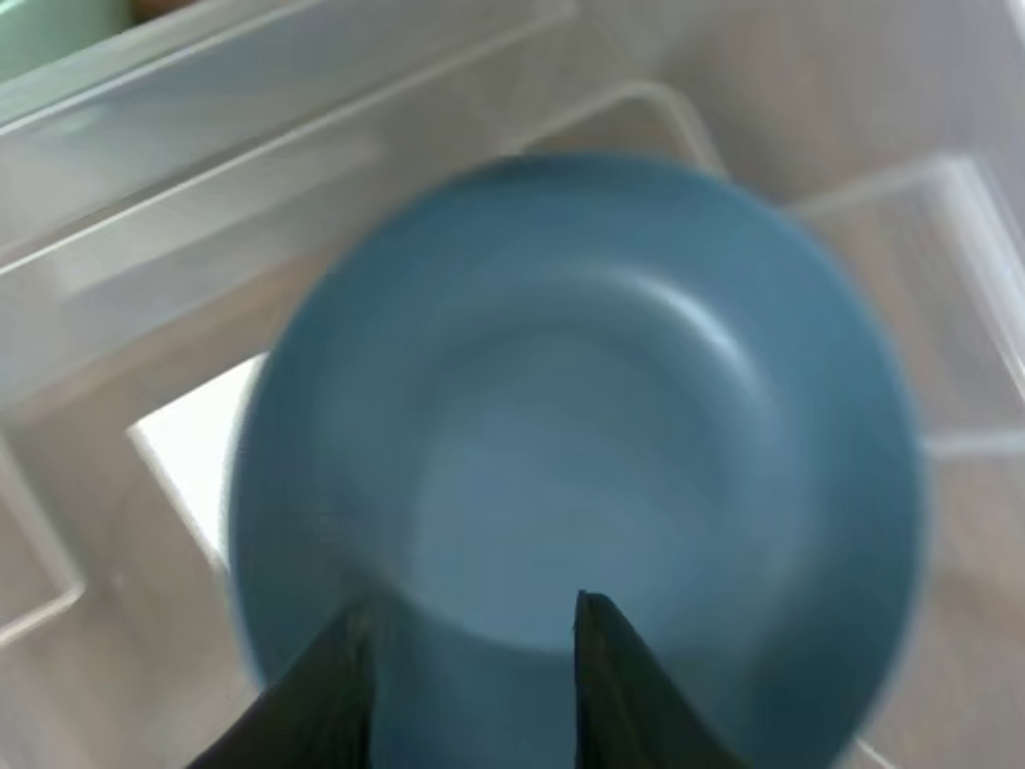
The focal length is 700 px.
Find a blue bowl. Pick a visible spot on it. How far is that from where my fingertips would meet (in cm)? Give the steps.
Where the fingertips would meet: at (455, 637), depth ≈ 9.5 cm
Blue bowl: at (579, 404), depth ≈ 23.8 cm
Ahead = object depth − fingertip depth = 23.8 − 9.5 = 14.3 cm
Right of the fingertips ≈ 4.2 cm
Down from the fingertips ≈ -2.7 cm
Total distance = √(ahead² + right² + down²) = √(14.3² + 4.2² + (-2.7)²) = 15.1 cm
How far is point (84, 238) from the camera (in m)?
0.163
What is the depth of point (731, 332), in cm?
23.0
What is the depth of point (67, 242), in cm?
16.1
